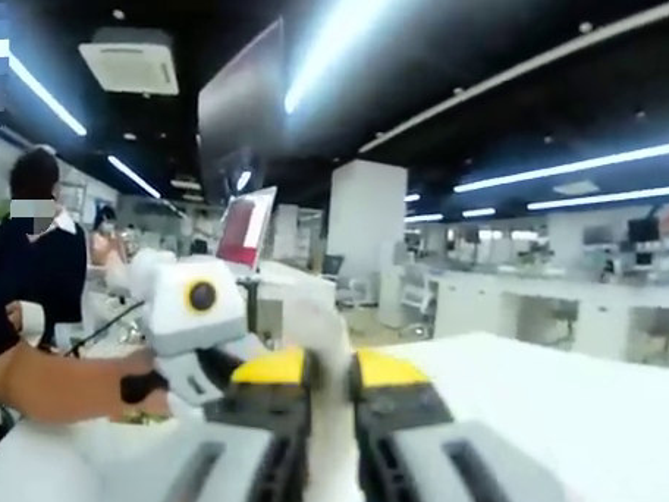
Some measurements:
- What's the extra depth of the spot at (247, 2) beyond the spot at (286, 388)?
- 1.54 m
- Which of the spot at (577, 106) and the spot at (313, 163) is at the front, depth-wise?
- The spot at (577, 106)
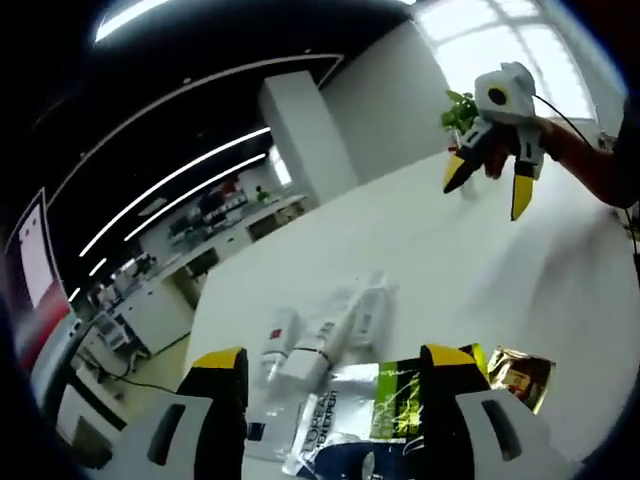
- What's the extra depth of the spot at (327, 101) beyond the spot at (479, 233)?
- 3.12 m
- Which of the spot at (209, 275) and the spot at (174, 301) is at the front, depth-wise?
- The spot at (209, 275)
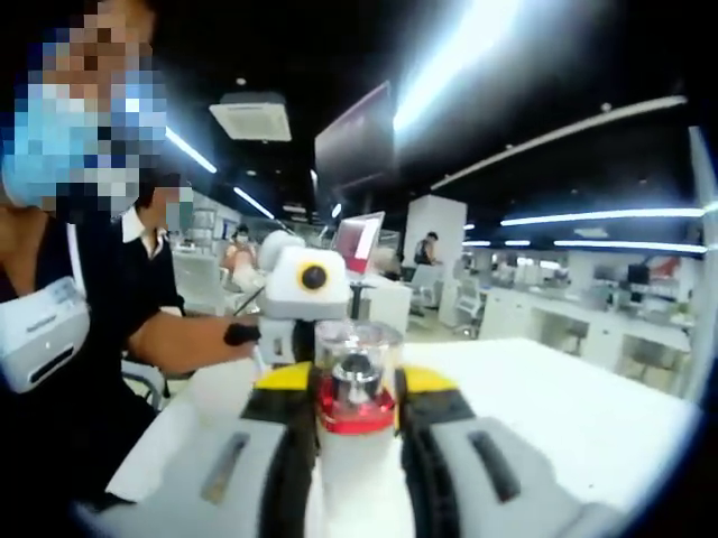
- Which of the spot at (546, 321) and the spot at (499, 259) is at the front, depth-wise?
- The spot at (546, 321)
